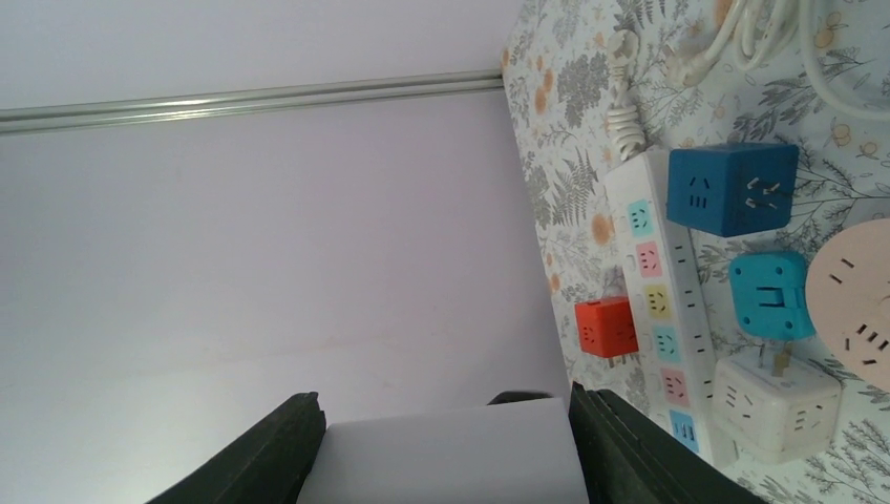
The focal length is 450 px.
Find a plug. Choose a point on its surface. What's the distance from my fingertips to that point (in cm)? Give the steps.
Where the fingertips would meet: pixel (456, 416), depth ≈ 9.5 cm
Plug: pixel (730, 179), depth ≈ 30.4 cm
Forward = object depth - fingertip depth = 30.4 - 9.5 = 20.9 cm
Right of the fingertips ≈ 19.1 cm
Down from the fingertips ≈ -8.6 cm
Straight-line distance = sqrt(forward^2 + right^2 + down^2) = sqrt(20.9^2 + 19.1^2 + (-8.6)^2) = 29.6 cm
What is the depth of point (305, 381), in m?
0.73
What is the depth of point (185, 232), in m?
0.74
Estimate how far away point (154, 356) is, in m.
0.70
